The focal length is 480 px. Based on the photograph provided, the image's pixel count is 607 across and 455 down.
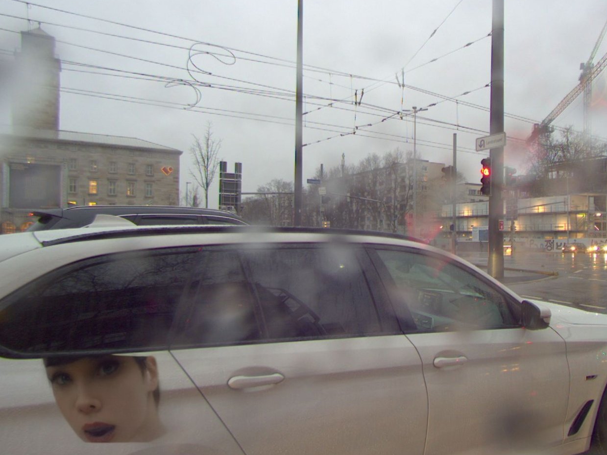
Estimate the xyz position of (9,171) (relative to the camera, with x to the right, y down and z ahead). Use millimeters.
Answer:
(-27711, -5129, 48513)

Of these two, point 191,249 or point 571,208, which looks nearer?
point 191,249

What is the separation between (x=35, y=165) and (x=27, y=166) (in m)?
0.70

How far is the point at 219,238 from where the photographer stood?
2.11 metres

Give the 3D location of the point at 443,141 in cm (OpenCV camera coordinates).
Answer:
(443, -260, 1491)

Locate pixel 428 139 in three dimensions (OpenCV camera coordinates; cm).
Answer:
(393, -265, 1489)

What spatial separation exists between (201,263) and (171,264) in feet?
0.41

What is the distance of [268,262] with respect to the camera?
2.19 m

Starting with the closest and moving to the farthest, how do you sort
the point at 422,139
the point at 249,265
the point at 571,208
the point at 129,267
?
the point at 129,267 → the point at 249,265 → the point at 422,139 → the point at 571,208

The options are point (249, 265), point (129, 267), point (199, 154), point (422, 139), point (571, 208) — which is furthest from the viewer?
point (571, 208)

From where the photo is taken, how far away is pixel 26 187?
4909 centimetres

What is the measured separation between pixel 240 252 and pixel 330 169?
70.5ft

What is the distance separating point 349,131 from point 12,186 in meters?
39.2

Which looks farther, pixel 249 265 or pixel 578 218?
pixel 578 218

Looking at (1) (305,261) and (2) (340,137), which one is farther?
(2) (340,137)

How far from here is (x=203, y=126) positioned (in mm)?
22560

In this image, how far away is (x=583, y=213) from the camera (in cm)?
7303

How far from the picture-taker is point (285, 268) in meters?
2.26

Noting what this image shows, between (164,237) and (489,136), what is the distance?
13.9 metres

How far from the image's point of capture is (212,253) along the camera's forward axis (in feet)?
6.89

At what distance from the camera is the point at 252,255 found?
219 cm

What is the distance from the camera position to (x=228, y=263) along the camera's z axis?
2.13 meters

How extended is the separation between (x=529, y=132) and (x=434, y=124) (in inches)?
111
